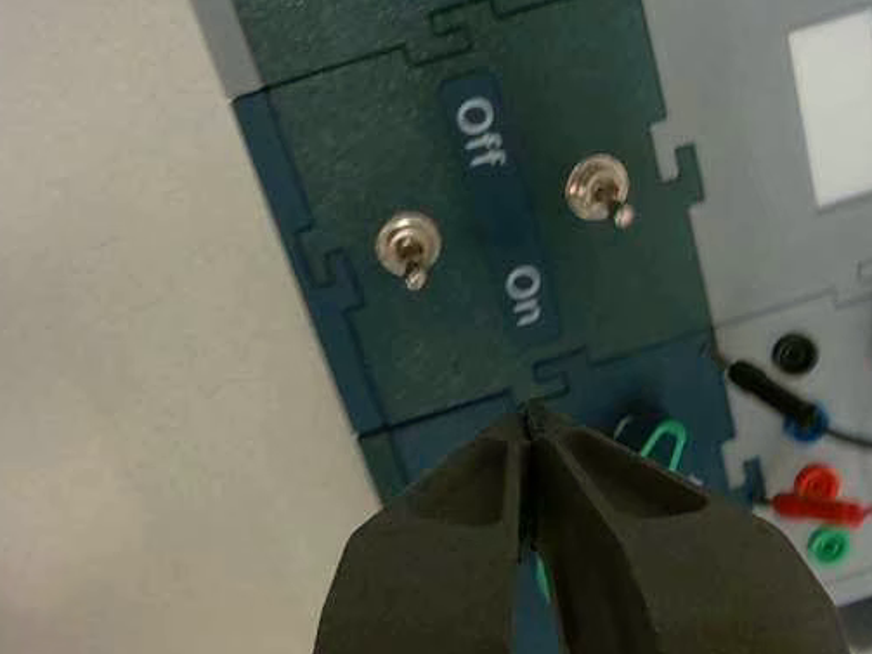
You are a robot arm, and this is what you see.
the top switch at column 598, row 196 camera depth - 20 cm.
